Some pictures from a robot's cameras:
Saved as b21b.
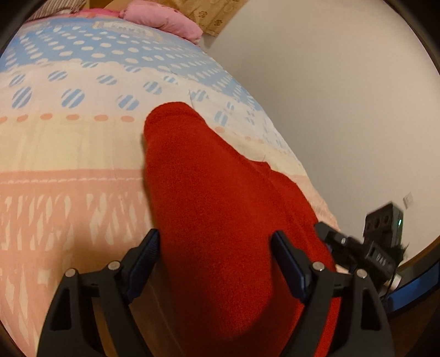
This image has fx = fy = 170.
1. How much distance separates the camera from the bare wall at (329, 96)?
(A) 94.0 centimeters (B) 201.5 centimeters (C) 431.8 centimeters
A
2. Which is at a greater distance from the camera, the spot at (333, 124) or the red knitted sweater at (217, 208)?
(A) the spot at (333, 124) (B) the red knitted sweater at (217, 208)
A
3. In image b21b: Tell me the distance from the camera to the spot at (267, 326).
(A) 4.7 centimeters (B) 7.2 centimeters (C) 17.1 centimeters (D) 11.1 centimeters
B
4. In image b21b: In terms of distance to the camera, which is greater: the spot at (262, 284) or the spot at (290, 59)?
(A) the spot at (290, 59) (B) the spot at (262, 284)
A
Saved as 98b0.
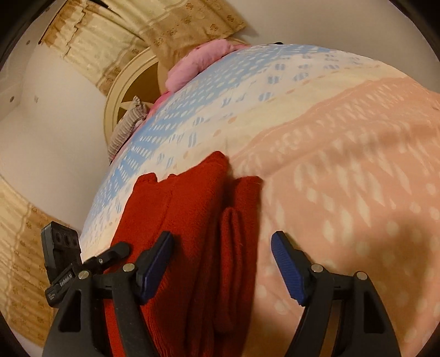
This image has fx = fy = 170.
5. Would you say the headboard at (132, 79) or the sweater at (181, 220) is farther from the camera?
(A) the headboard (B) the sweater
A
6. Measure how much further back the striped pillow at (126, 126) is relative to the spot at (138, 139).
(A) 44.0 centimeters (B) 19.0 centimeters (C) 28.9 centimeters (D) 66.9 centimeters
A
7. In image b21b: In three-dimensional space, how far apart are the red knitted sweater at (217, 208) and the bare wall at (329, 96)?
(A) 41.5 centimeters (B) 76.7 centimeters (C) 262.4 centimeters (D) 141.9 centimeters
D
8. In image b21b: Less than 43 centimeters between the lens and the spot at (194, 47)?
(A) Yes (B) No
B
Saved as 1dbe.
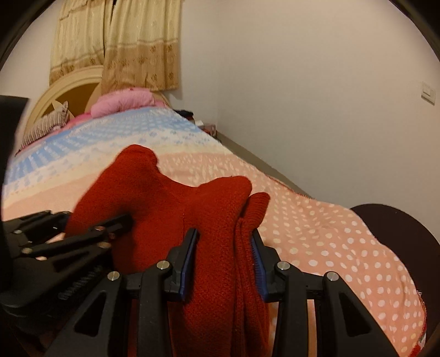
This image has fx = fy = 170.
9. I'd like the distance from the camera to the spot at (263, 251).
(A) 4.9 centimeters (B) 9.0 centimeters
B
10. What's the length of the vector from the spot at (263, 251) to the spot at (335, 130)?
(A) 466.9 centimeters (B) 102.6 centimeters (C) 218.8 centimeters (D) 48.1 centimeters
B
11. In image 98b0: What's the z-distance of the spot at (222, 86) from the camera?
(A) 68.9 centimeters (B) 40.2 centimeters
B
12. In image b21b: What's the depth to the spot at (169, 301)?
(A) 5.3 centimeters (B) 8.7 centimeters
B
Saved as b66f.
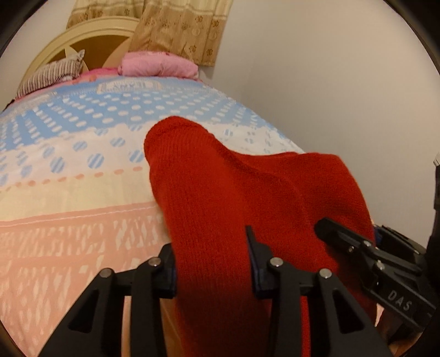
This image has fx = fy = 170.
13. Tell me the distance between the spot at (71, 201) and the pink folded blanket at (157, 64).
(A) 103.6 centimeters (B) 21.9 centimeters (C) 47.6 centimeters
A
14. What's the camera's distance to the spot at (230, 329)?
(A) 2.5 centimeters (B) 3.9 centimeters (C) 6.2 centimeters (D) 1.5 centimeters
C
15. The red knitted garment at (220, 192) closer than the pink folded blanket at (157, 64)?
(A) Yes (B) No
A
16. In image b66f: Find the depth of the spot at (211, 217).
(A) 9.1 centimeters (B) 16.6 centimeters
A
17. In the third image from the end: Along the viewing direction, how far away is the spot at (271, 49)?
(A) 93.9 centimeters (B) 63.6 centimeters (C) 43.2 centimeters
C
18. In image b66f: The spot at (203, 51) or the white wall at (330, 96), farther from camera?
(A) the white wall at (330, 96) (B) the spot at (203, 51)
B
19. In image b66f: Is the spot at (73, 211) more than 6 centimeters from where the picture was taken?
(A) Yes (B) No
A
